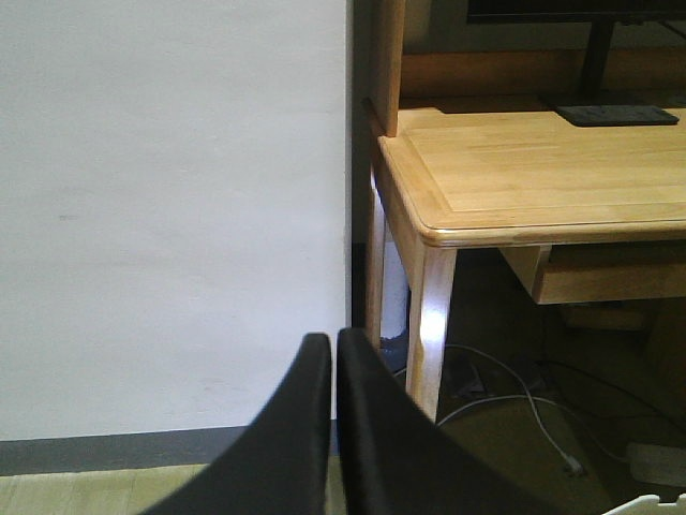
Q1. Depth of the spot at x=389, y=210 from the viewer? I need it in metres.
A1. Around 0.792 metres.

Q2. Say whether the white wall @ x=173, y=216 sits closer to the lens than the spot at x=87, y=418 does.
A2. Yes.

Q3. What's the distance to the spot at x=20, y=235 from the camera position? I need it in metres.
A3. It's 0.862 metres away.

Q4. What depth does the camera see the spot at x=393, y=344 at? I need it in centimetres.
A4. Roughly 138.4 centimetres.

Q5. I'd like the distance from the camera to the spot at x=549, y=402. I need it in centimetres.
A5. The depth is 132.9 centimetres.

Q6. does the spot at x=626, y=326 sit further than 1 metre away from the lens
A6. Yes.

